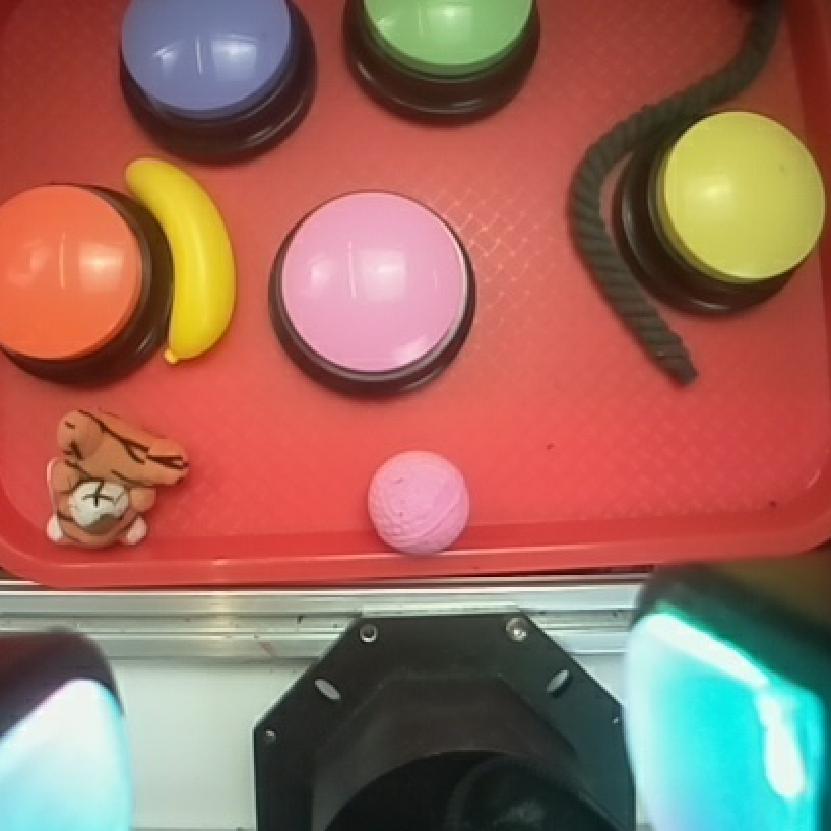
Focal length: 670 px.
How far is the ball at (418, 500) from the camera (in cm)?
26.0
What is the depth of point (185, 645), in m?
0.282
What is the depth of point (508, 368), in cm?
29.1
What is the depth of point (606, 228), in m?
0.291
